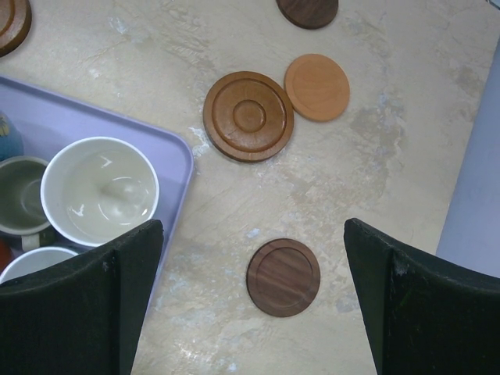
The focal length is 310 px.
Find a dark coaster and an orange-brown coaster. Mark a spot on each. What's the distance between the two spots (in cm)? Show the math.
Dark coaster: at (283, 276), depth ≈ 35.7 cm
Orange-brown coaster: at (247, 111), depth ≈ 36.7 cm
Difference across the image ≈ 20.0 cm
Depth difference = 36.7 - 35.7 = 1.0 cm
Total distance = sqrt(difference across the image^2 + depth difference^2) = sqrt(20.0^2 + 1.0^2) = 20.0 cm
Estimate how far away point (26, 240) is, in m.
0.261
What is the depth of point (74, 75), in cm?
33.0
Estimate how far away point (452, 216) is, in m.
0.429
